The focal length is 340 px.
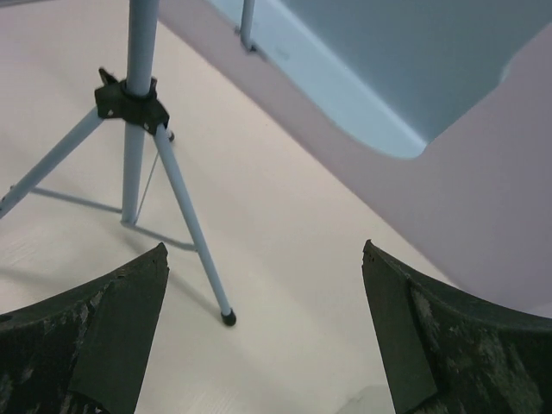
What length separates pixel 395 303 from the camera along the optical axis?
10.8 cm

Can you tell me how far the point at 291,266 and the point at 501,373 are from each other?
0.528 meters

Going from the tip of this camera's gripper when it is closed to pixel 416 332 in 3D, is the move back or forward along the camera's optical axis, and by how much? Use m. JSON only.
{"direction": "back", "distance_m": 0.057}

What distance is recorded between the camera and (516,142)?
505mm

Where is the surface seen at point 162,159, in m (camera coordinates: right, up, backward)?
(-0.111, 0.048, -0.324)

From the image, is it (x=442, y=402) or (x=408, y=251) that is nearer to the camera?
(x=442, y=402)

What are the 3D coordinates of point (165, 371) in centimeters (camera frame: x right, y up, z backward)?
(-14.5, -20.8, -43.1)

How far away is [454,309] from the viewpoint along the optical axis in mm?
78

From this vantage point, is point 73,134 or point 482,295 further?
point 482,295

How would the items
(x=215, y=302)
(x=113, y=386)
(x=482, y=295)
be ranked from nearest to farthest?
(x=113, y=386) → (x=215, y=302) → (x=482, y=295)

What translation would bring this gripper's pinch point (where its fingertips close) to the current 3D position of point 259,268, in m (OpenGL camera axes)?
(-0.025, -0.078, -0.406)

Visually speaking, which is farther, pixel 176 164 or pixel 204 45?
pixel 204 45

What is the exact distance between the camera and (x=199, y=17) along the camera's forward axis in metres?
0.726

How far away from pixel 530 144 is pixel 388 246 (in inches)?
11.74

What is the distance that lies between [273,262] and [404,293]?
1.566 feet

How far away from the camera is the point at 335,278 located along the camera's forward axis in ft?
1.975

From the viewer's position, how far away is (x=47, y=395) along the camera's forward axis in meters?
0.071

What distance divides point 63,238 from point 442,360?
51.5cm

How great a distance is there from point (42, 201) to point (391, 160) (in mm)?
583

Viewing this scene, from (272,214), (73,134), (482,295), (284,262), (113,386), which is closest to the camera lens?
(113,386)

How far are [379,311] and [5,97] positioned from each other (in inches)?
26.48

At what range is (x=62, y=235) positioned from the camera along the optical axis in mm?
467

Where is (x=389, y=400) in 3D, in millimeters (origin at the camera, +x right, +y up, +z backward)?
(154, -266, -464)

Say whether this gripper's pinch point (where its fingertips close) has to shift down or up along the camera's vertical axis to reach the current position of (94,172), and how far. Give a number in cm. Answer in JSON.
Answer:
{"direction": "up", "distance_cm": 7.7}

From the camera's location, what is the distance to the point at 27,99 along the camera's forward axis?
55.4cm

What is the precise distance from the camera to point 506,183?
54.4 centimetres

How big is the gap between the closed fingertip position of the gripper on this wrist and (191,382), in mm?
368
